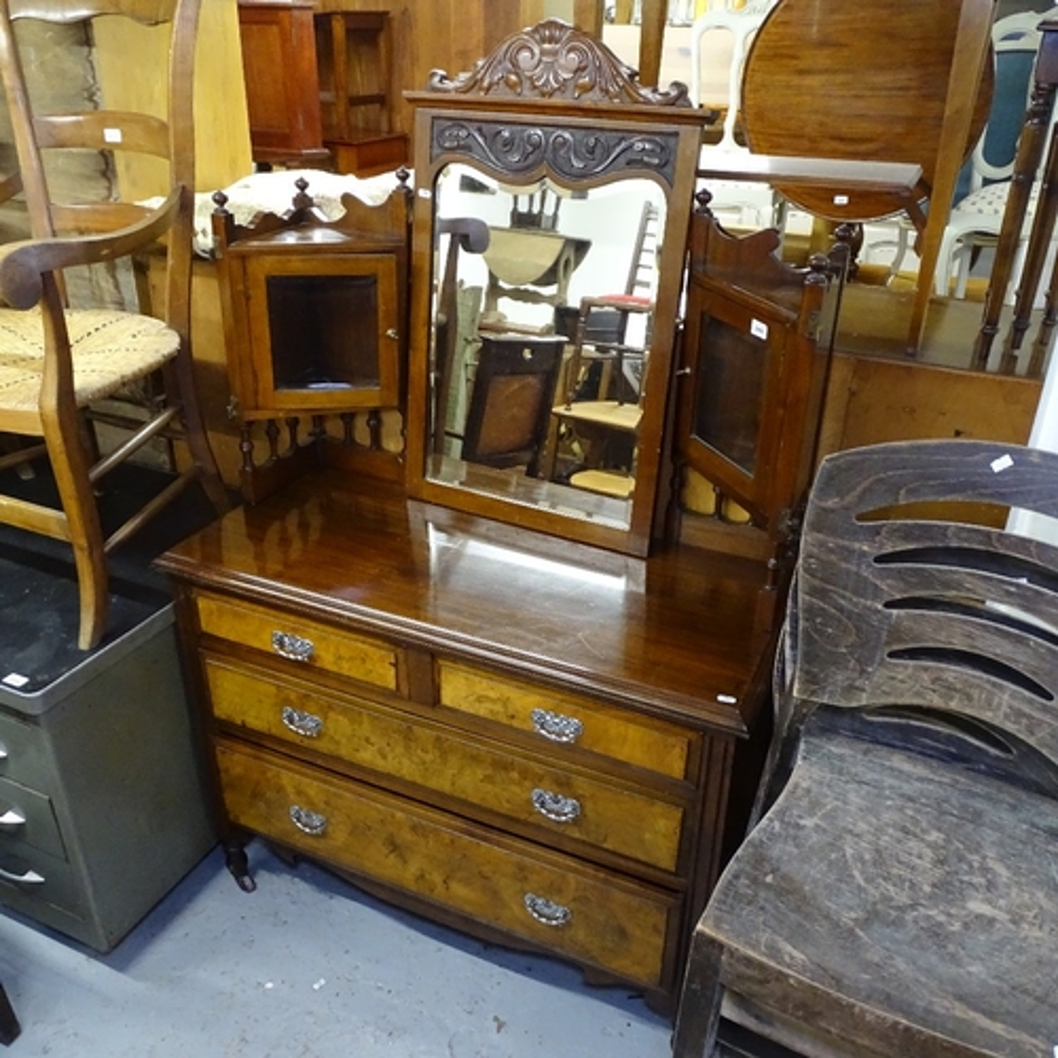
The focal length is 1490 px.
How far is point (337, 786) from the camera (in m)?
2.830
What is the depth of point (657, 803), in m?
2.513
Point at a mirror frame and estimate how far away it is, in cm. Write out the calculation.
Location: (566, 147)
Endpoints: (553, 532), (557, 20)
Size in pixels = sqrt((557 - 553)^2 + (532 - 20)^2) = 512 px
Real size ≈ 88.0 cm
Distance from the camera = focal length * real size / size in pixels = 1490 * 88.0 / 512 = 256.1 cm
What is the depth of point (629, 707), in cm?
243.5
